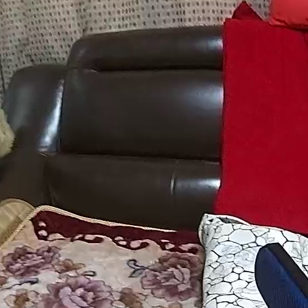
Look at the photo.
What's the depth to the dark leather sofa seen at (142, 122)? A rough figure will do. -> 88 cm.
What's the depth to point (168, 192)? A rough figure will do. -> 80 cm.
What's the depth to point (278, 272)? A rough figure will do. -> 10 cm.
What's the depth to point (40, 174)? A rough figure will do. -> 92 cm.
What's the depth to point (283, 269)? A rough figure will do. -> 10 cm.
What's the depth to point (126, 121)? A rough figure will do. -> 90 cm.
